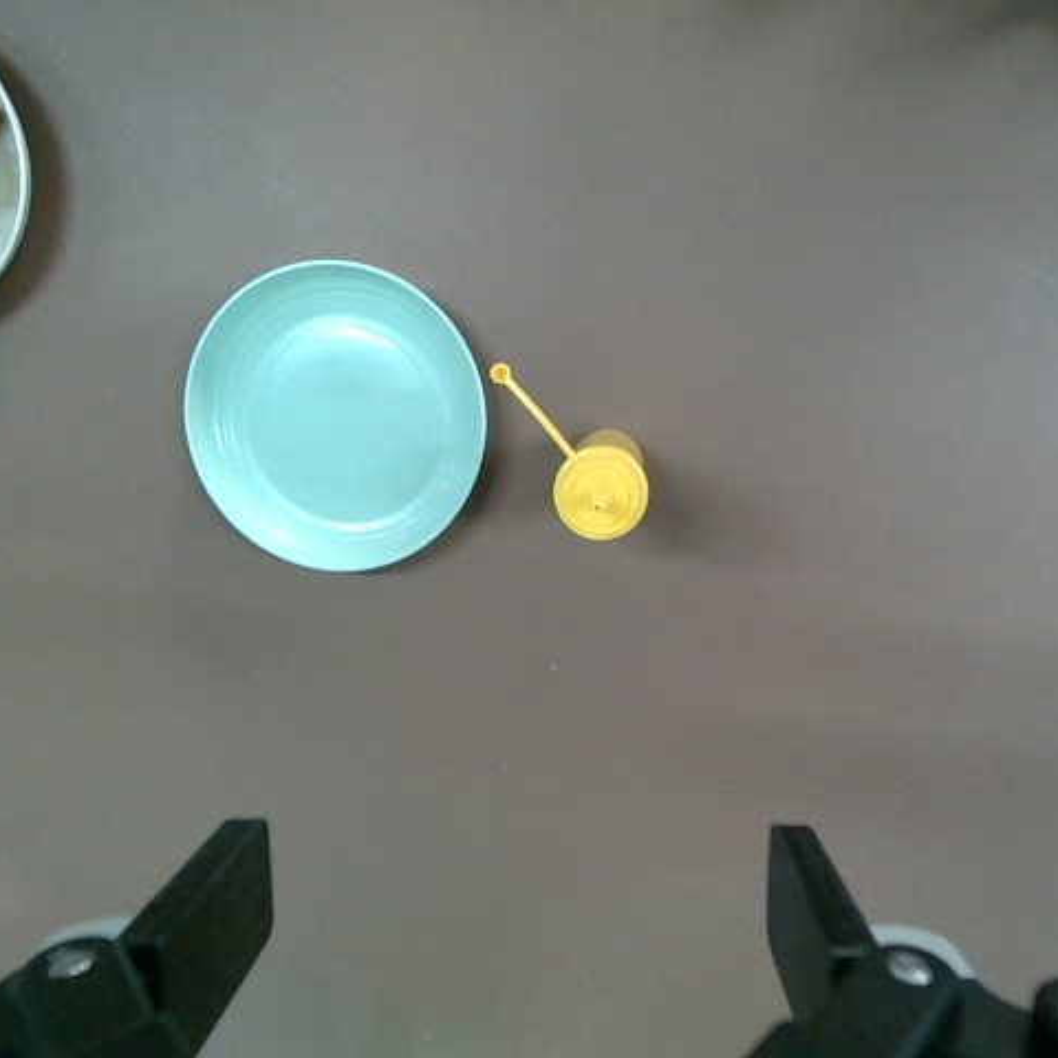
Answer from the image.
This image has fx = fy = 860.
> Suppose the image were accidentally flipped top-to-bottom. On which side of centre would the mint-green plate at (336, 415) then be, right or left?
Left.
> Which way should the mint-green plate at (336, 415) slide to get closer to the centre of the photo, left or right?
Right.
